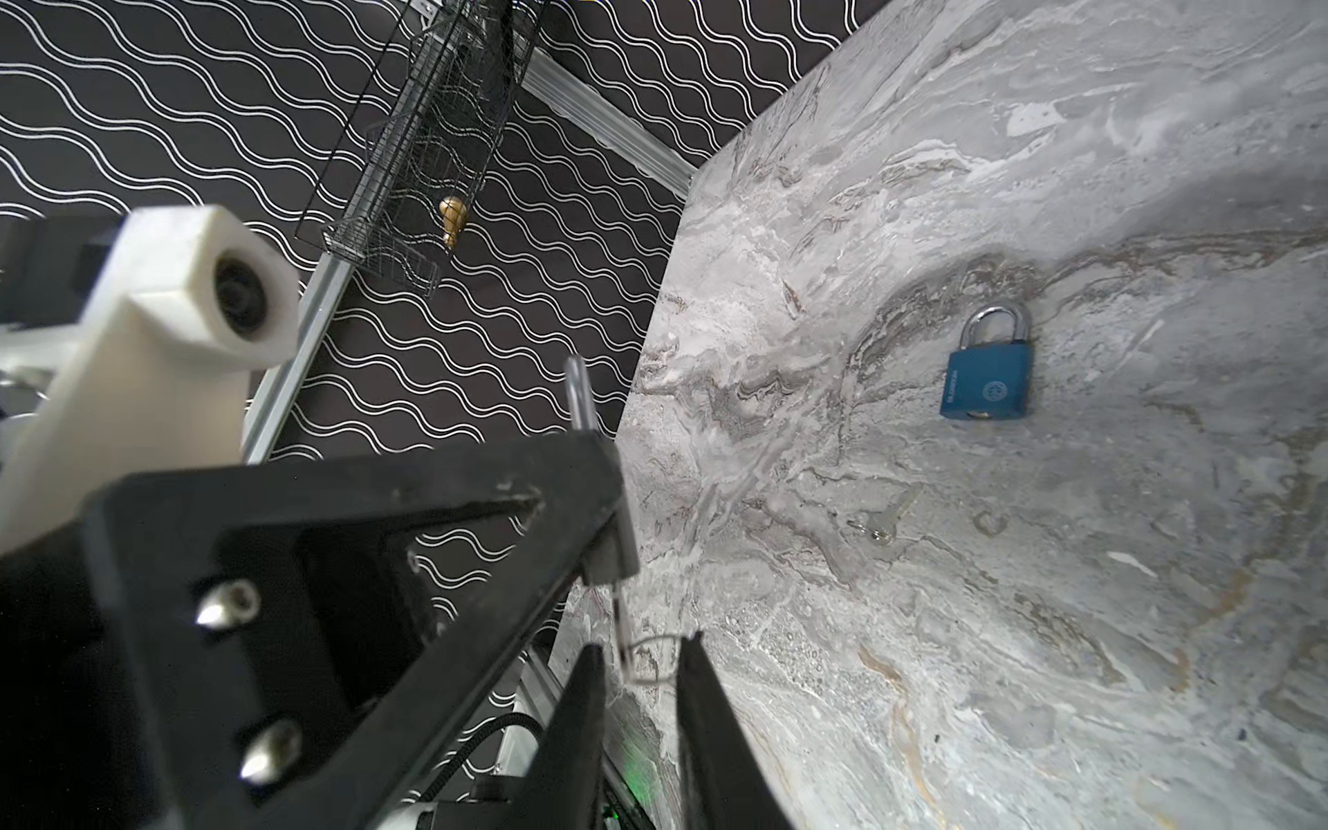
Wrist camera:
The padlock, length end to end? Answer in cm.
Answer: 6.5 cm
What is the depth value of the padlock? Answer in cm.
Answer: 23.8 cm
